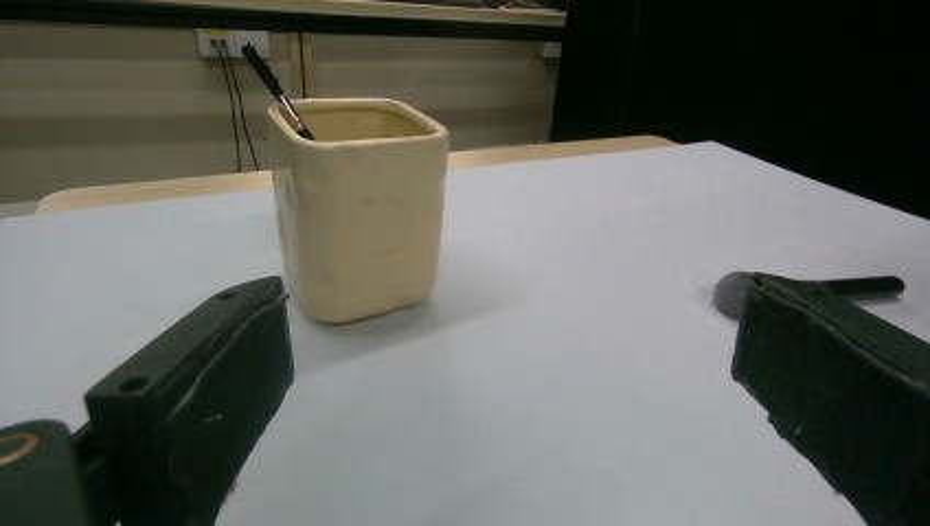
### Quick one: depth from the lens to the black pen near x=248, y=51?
Estimated at 24.7 cm.

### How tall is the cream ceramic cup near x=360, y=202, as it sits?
It's 10.9 cm tall.

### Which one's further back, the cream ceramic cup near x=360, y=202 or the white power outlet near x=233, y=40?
The white power outlet is farther.

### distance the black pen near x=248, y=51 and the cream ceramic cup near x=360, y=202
10.3 cm

